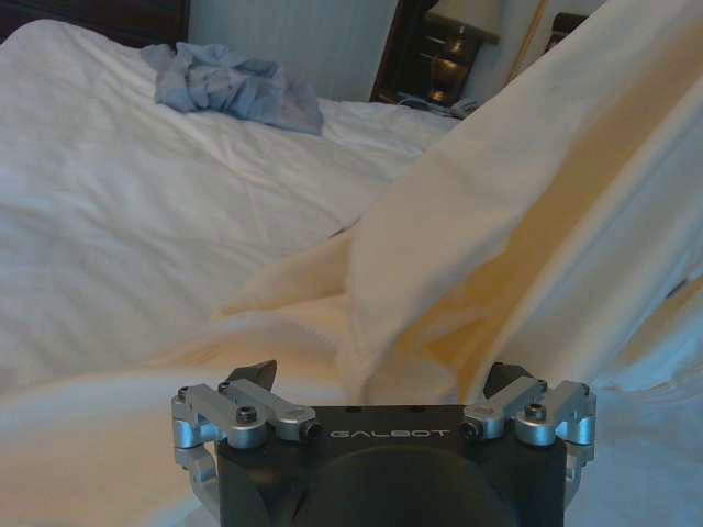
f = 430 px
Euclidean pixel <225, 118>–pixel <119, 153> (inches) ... 15.0
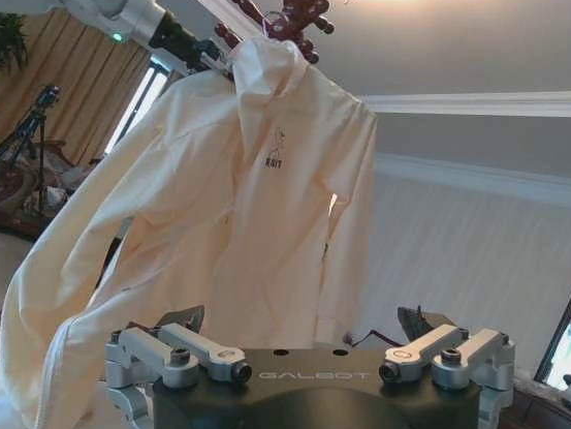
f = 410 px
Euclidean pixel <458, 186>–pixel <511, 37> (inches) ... 74.6
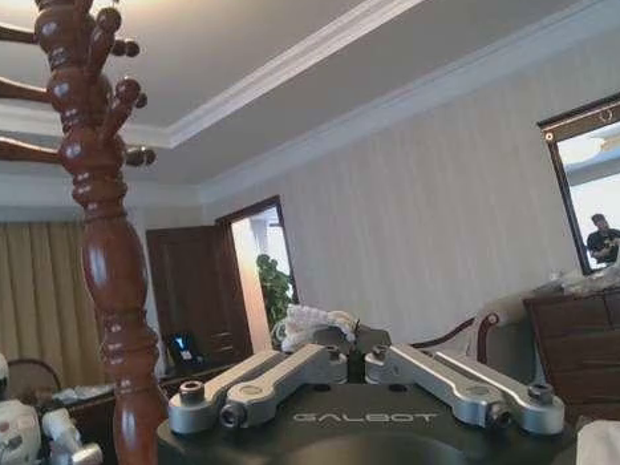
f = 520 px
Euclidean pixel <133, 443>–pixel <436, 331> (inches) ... 130.1
